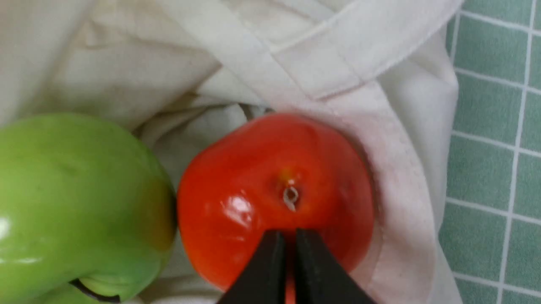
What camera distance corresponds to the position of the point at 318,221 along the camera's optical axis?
0.11m

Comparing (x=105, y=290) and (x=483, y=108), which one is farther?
(x=483, y=108)

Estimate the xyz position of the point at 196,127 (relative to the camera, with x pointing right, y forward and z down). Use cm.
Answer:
(-4.2, 19.7, -1.6)

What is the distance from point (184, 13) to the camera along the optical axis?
0.13 metres

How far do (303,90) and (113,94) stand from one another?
0.09m

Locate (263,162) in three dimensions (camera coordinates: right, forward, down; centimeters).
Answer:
(-0.5, 11.5, 0.1)

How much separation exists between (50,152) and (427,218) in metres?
0.12

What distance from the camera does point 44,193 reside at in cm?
11.2

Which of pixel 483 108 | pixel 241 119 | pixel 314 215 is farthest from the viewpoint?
pixel 483 108

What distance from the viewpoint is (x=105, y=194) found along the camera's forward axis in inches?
4.50

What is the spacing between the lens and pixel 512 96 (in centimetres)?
23.1

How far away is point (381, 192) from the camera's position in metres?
0.14

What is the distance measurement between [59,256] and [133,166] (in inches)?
1.29

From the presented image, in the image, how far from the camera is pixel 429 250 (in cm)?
13.6

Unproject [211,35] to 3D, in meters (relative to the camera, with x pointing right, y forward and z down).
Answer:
(-0.023, 0.133, -0.043)

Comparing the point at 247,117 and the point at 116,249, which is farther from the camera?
the point at 247,117

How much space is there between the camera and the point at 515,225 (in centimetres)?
21.6

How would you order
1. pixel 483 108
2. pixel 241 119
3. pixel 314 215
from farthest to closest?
pixel 483 108
pixel 241 119
pixel 314 215

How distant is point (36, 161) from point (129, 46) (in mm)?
65

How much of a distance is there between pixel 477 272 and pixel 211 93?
0.558 feet

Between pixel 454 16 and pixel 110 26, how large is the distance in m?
0.20

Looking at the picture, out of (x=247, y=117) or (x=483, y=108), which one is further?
(x=483, y=108)

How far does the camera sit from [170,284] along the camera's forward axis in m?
0.18
